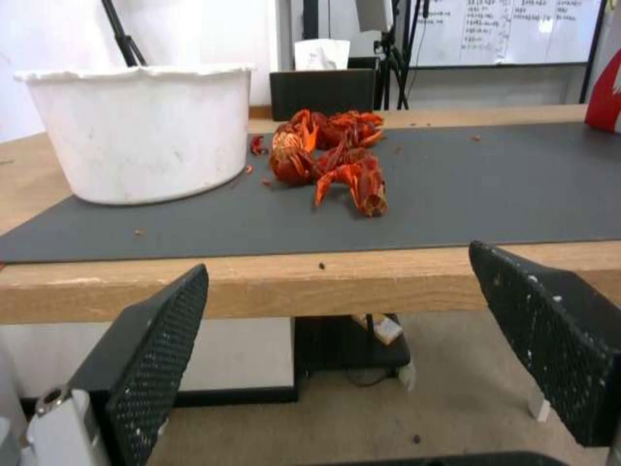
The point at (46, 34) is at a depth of seven hundred twenty-four millimetres.
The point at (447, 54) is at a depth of two thousand four hundred sixty millimetres.
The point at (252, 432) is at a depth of one thousand twenty-four millimetres.
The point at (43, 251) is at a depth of two hundred twenty-nine millimetres.
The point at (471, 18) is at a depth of two thousand three hundred eighty-one millimetres.
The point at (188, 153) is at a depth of two hundred ninety-two millimetres.
